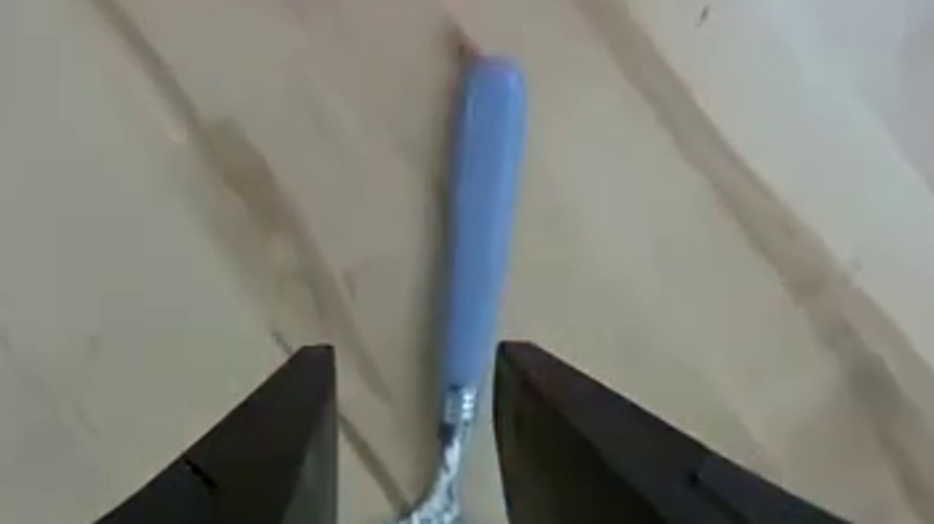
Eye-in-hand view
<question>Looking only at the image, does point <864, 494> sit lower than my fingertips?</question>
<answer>Yes.</answer>
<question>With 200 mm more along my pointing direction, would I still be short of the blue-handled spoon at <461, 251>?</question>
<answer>no</answer>
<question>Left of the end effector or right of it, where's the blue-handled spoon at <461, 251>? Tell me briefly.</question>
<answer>Easy: right.</answer>
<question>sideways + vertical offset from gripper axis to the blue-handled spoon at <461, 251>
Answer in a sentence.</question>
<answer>Move the gripper 16 mm right and 28 mm down.</answer>
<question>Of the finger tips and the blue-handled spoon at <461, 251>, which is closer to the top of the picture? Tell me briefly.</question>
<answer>The blue-handled spoon at <461, 251> is nearer the top of the picture than the finger tips.</answer>
